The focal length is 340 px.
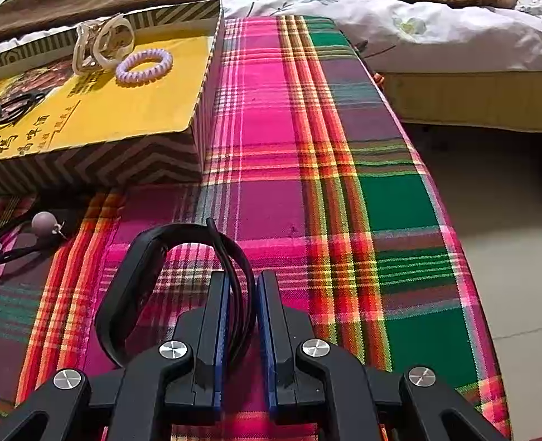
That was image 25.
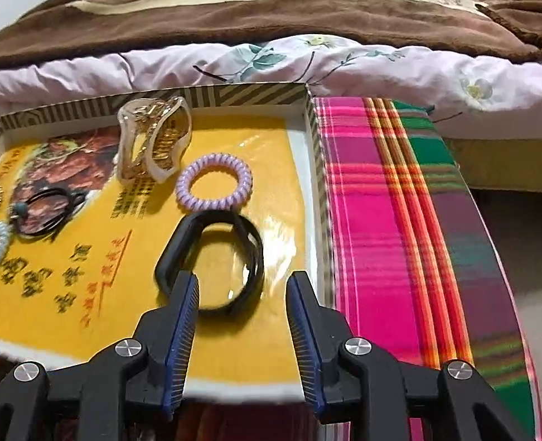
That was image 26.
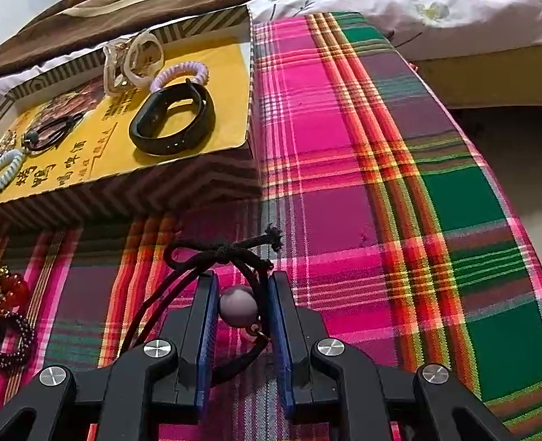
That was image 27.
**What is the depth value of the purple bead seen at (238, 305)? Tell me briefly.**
11.2 cm or so.

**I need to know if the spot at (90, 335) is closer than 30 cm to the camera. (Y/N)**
Y

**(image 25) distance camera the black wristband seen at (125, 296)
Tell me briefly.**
About 11.2 cm.

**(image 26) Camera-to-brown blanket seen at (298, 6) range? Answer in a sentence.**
I'd say 64.7 cm.

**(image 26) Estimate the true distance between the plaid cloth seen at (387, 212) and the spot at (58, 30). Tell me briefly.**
Around 82.4 cm.

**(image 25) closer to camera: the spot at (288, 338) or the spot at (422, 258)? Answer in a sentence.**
The spot at (288, 338) is nearer the lens.

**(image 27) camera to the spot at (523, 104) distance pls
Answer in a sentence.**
The spot at (523, 104) sits about 57.0 cm away.

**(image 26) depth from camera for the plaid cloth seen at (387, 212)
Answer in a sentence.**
The depth is 21.6 cm.

